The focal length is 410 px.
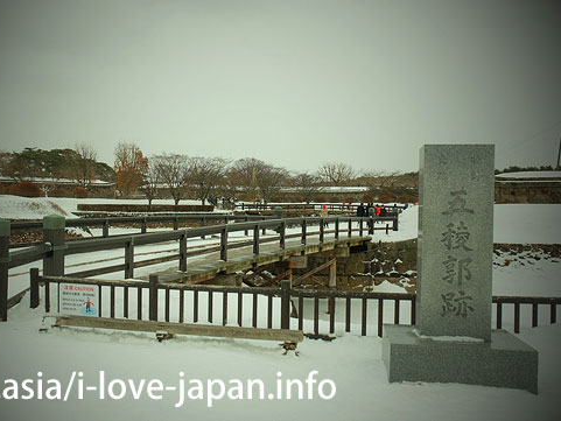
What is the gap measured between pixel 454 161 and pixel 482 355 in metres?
2.18

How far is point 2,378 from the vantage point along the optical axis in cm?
419

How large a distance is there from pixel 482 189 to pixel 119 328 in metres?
4.93

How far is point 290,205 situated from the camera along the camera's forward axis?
4340 centimetres

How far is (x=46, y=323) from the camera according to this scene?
5812mm

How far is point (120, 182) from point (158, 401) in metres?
49.9

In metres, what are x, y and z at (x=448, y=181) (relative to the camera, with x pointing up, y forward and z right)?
(0.34, 4.99, 1.94)

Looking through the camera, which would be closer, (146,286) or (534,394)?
(534,394)

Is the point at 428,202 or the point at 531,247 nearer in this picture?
the point at 428,202

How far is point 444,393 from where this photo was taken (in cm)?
447

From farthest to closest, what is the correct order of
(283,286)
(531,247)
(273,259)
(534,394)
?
1. (531,247)
2. (273,259)
3. (283,286)
4. (534,394)

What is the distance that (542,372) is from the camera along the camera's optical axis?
520 cm

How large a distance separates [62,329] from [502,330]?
235 inches

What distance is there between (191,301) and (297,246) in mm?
7142

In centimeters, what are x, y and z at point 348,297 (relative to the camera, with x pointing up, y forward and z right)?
(-131, 624, 99)

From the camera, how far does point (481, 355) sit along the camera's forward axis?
15.5 feet

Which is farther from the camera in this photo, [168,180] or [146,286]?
[168,180]

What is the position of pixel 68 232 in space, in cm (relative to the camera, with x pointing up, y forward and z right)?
(-111, 1971, -1065)

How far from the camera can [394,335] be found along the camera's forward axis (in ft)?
16.6

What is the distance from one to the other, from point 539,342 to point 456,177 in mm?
3113

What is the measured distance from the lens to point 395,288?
19.7 m

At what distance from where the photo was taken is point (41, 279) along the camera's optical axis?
6.39 metres

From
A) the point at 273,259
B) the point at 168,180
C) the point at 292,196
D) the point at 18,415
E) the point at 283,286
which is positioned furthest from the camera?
the point at 292,196
